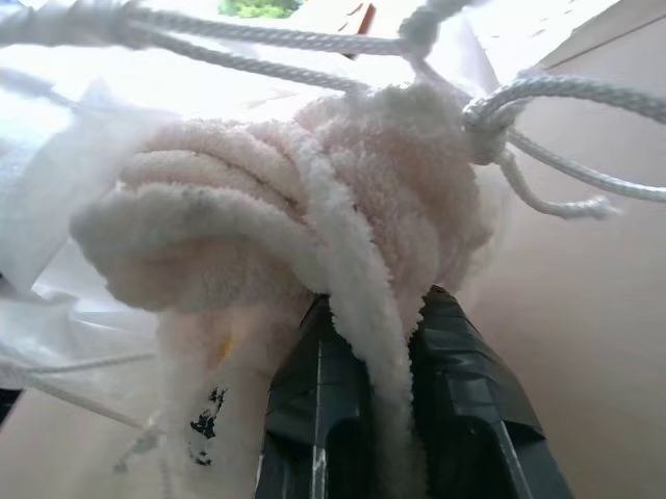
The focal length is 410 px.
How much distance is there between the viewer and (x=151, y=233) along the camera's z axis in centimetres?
7.5

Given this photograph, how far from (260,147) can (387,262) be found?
1.21 inches

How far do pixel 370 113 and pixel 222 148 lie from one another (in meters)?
0.027

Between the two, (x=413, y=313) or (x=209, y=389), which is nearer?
(x=413, y=313)

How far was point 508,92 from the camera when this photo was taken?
68 mm

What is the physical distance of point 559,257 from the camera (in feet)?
0.414

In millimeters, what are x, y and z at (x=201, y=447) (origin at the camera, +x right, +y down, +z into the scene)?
(-27, 45, 95)

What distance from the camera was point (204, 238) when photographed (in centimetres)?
7.5

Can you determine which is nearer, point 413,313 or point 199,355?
point 413,313

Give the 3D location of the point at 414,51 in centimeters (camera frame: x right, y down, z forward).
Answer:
(1.9, -3.8, 8.0)

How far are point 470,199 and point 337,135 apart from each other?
0.027 metres

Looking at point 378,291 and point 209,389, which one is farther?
point 209,389

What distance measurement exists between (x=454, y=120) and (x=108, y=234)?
6.6 centimetres

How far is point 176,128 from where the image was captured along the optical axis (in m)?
0.080

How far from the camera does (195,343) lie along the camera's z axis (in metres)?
0.099

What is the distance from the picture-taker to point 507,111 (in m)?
0.070

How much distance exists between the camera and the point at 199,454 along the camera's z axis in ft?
0.312

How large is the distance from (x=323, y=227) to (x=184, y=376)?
0.061 metres

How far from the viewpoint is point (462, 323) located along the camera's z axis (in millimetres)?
64

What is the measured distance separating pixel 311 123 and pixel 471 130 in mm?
29

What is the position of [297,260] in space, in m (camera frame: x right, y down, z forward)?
(-0.004, 0.002, 0.067)
